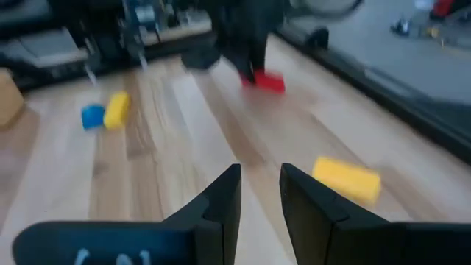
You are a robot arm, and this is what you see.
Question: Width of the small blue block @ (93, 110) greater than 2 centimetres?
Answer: yes

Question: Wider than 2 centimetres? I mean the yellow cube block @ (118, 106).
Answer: yes

